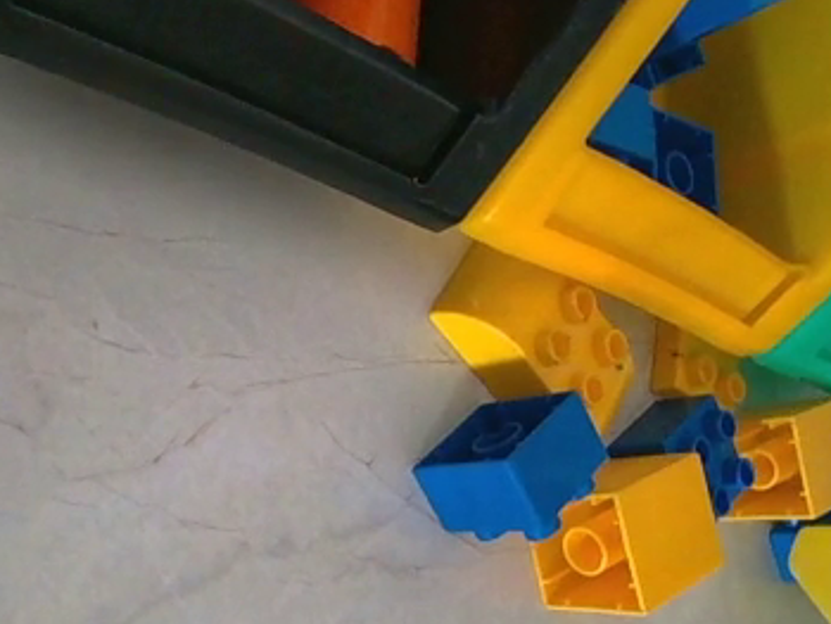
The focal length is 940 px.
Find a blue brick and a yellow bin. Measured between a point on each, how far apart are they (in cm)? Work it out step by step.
Blue brick: pixel (521, 461), depth ≈ 20.9 cm
Yellow bin: pixel (822, 93), depth ≈ 26.4 cm
Difference in the image plane ≈ 14.4 cm
Depth difference = 26.4 − 20.9 = 5.5 cm
Distance = √(difference in the image plane² + depth difference²) = √(14.4² + 5.5²) = 15.4 cm
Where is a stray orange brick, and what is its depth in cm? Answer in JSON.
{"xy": [530, 330], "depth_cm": 23.3}
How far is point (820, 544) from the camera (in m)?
0.29
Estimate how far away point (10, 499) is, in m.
0.17
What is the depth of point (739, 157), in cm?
28.2
